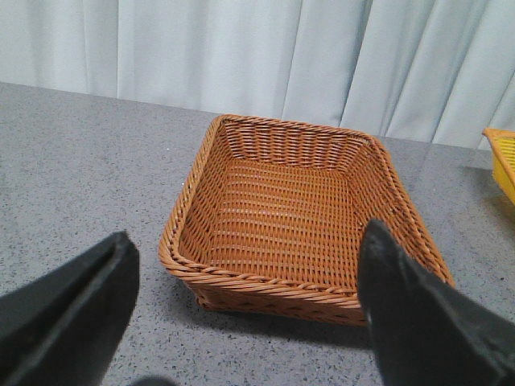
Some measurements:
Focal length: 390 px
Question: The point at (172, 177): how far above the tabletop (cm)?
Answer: Relative to the tabletop, the height of the point at (172, 177) is 0.0 centimetres.

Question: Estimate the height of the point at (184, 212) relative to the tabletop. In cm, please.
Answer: Measured up from the tabletop, the point at (184, 212) is at 6.6 centimetres.

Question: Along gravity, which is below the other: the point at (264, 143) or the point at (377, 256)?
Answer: Of the point at (264, 143) and the point at (377, 256), the point at (264, 143) is lower.

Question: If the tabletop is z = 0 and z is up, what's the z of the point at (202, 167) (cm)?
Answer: Relative to the tabletop, the height of the point at (202, 167) is 6.4 centimetres.

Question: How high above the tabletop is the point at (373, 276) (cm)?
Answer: Measured up from the tabletop, the point at (373, 276) is at 21.0 centimetres.

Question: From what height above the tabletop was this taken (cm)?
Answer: The camera is 28.0 centimetres above the tabletop.

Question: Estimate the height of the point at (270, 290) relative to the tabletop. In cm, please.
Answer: Measured up from the tabletop, the point at (270, 290) is at 6.5 centimetres.

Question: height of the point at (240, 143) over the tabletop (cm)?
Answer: Relative to the tabletop, the height of the point at (240, 143) is 3.2 centimetres.

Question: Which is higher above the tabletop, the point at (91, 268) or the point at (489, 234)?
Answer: Of the point at (91, 268) and the point at (489, 234), the point at (91, 268) is higher.

